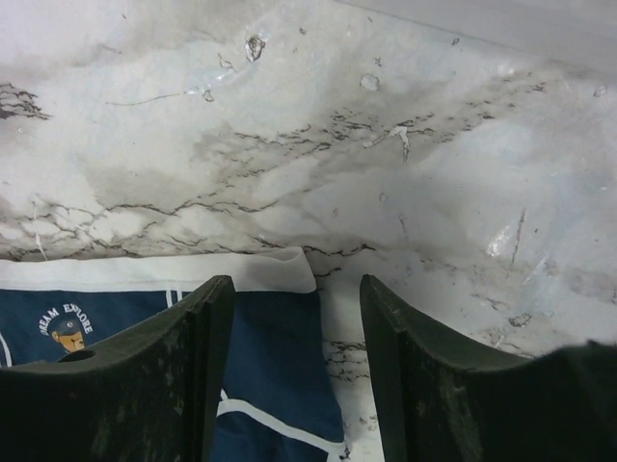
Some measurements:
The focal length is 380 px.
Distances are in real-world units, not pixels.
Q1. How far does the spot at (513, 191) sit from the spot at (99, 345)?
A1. It's about 126 mm.

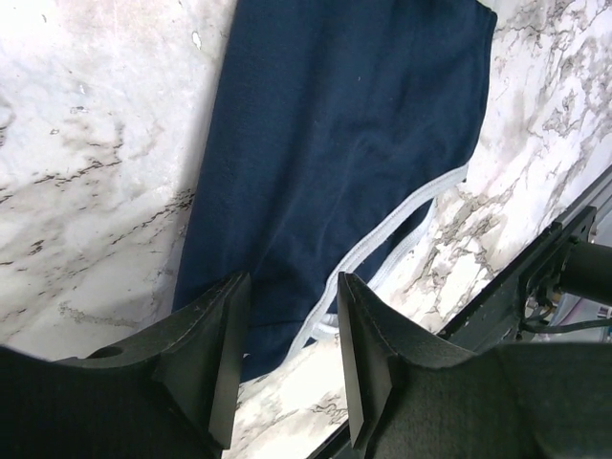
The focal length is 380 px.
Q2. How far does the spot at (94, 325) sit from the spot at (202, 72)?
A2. It's about 91 mm.

